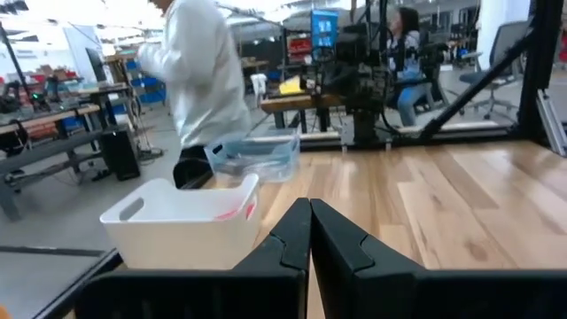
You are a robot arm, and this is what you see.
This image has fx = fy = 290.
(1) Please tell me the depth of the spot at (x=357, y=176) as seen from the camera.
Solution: Maybe 23.2 inches.
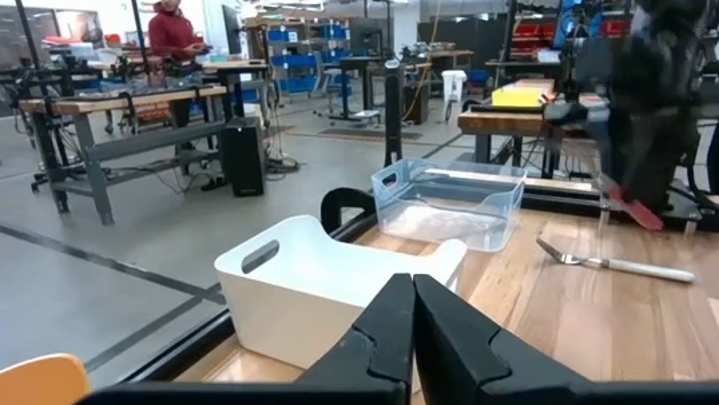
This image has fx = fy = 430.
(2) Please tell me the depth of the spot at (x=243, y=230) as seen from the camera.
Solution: Maybe 115.7 inches.
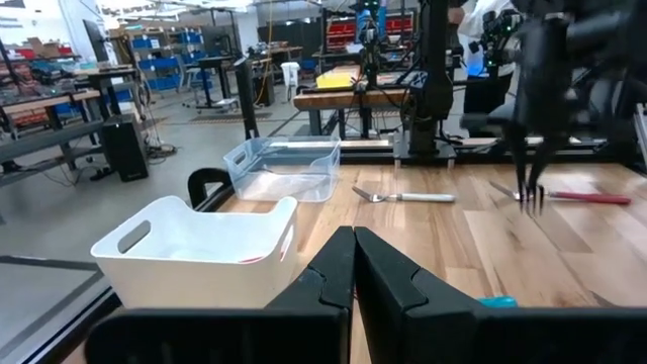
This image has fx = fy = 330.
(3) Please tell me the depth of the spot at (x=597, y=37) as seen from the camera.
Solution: Maybe 12.9 inches.
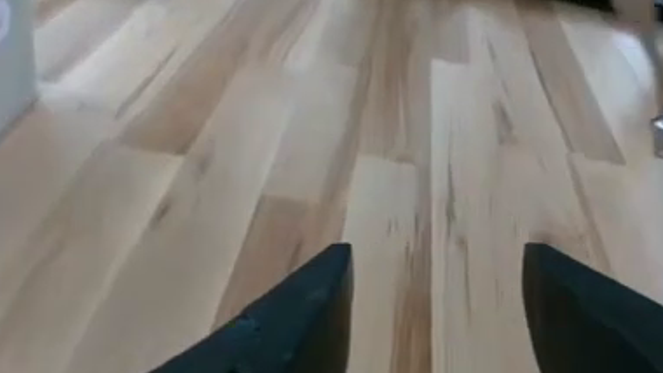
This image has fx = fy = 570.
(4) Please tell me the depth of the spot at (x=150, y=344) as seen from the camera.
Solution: Maybe 8.7 inches.
